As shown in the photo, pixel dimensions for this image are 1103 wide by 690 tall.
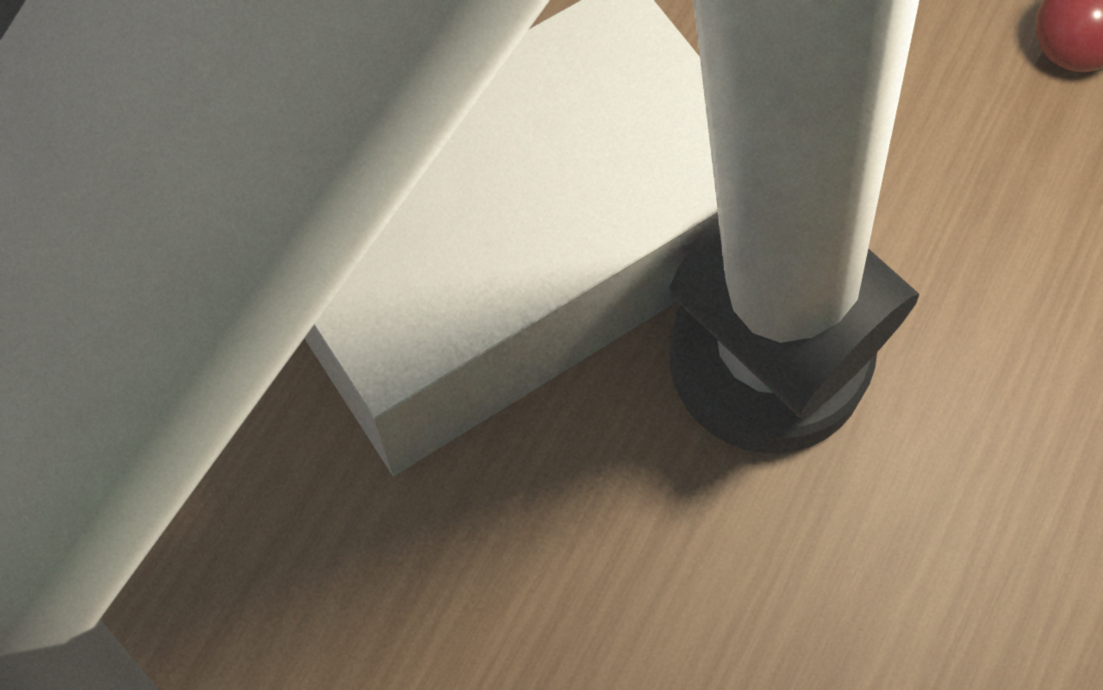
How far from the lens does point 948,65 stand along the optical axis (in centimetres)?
89.6

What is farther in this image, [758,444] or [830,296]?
[758,444]

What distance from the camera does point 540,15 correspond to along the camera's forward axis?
2.979 ft

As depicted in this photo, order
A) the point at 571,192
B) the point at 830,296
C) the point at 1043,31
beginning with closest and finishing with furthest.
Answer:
the point at 830,296, the point at 571,192, the point at 1043,31

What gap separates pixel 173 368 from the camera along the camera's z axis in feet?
0.717

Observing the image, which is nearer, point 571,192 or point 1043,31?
point 571,192

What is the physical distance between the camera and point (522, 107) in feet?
2.536

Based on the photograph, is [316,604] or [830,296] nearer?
[830,296]

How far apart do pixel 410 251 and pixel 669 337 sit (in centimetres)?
16.8

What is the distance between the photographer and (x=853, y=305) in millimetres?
692

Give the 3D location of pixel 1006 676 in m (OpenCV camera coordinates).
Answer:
(0.234, 0.170, 0.761)

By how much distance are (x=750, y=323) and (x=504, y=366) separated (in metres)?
0.133

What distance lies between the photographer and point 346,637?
30.18 inches

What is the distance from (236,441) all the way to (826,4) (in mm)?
522

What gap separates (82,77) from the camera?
0.204 metres

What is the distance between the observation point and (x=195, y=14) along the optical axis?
19.8cm

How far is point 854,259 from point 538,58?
0.829ft

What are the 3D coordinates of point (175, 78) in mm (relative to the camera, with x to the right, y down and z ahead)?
(-51, -36, 201)

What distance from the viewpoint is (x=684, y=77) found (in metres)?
0.780

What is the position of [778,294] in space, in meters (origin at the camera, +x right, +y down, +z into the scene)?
(0.096, -0.021, 0.622)

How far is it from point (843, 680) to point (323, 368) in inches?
12.80

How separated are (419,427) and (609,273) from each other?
125mm

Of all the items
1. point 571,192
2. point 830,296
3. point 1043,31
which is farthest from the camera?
point 1043,31
